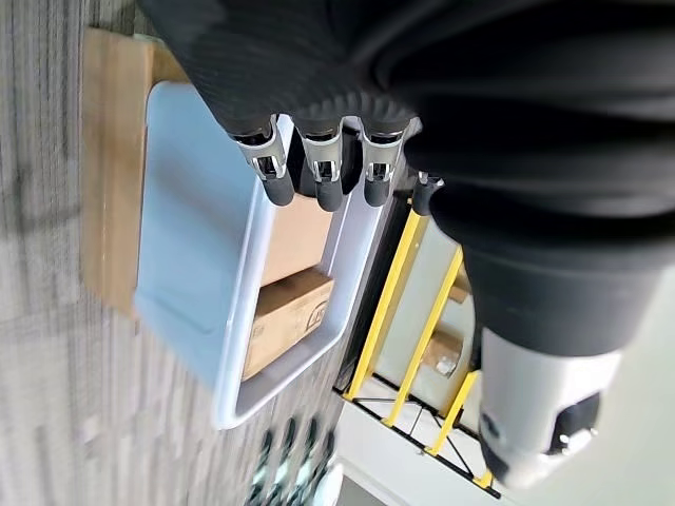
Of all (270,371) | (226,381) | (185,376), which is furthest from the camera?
(185,376)

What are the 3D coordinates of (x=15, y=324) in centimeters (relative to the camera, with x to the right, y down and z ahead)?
(-57.4, 9.1, 57.3)

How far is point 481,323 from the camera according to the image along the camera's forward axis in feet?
0.23

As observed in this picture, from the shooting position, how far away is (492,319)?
67 mm

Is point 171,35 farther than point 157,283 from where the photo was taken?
No

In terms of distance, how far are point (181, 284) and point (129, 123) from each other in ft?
0.81

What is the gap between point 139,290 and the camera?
21.61 inches

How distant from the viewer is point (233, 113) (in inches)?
3.72

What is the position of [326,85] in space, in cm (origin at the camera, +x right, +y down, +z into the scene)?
(-0.4, -4.2, 7.5)

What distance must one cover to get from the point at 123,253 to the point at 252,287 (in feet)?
0.97

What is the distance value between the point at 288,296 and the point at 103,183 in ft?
1.15

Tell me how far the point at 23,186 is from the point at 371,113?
0.66m

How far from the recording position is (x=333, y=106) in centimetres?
8.4

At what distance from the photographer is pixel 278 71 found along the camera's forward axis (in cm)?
7.2

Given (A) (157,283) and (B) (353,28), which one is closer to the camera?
(B) (353,28)

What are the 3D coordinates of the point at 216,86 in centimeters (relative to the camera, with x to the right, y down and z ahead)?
(-3.2, -4.6, 8.2)

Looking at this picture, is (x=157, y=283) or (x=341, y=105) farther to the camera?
(x=157, y=283)

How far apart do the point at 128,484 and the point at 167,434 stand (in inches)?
6.37

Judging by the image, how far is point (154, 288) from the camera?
527 mm

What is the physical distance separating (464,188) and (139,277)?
0.60 metres

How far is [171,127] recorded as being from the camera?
0.45 metres

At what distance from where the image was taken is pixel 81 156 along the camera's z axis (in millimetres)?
550

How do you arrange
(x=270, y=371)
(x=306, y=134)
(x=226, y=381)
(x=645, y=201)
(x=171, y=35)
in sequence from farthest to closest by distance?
(x=270, y=371), (x=226, y=381), (x=306, y=134), (x=171, y=35), (x=645, y=201)
